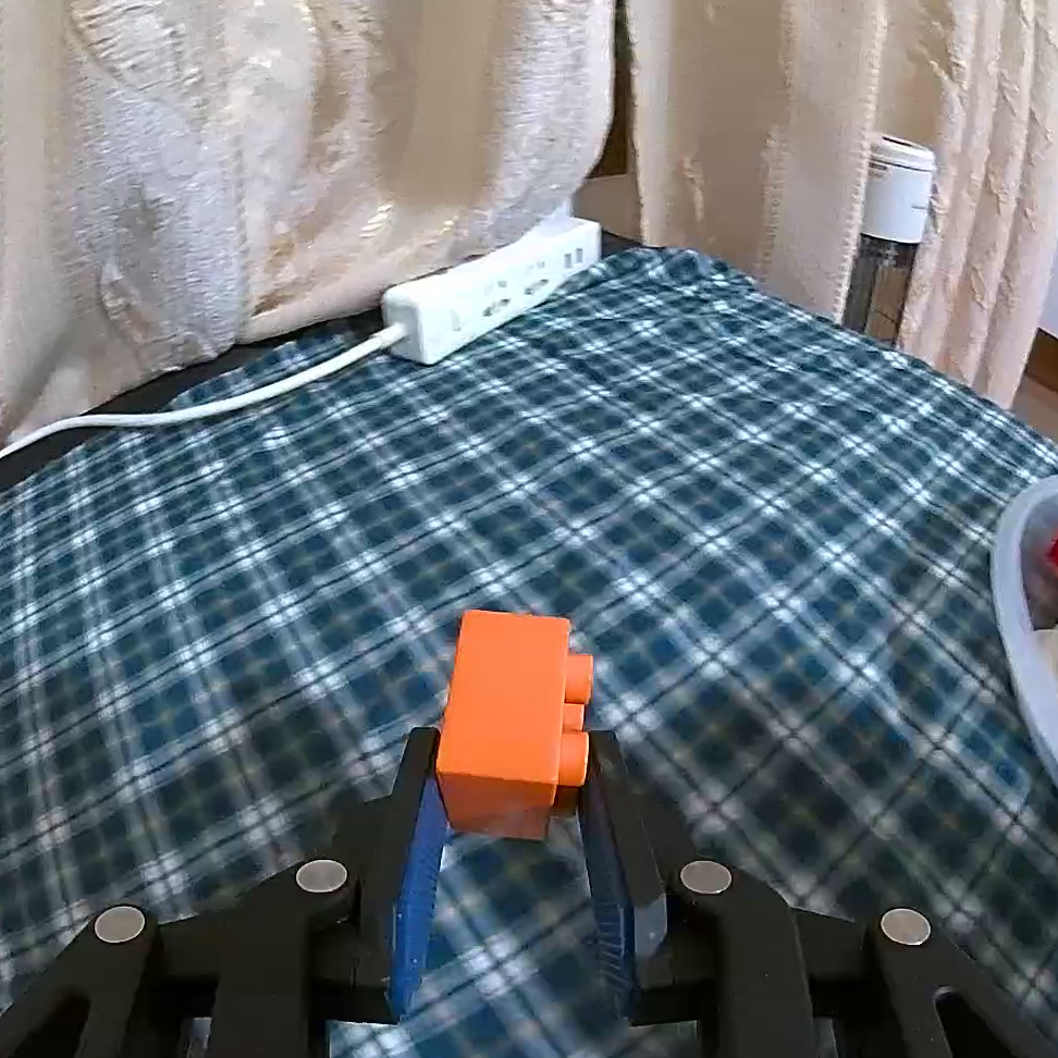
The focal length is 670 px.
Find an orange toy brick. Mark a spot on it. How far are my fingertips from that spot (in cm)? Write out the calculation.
Where the fingertips would meet: at (507, 747), depth ≈ 13.1 cm
Orange toy brick: at (515, 741), depth ≈ 10.3 cm
Forward = object depth - fingertip depth = 10.3 - 13.1 = -2.8 cm
Right of the fingertips ≈ 0.1 cm
Down from the fingertips ≈ -0.8 cm
Total distance = sqrt(forward^2 + right^2 + down^2) = sqrt((-2.8)^2 + 0.1^2 + (-0.8)^2) = 2.9 cm
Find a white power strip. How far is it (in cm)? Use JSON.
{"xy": [448, 309], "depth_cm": 36.8}
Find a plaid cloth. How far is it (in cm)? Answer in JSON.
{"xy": [127, 683], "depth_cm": 22.5}
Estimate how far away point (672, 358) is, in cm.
36.7
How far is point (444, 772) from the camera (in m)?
0.100
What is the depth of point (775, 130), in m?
0.439
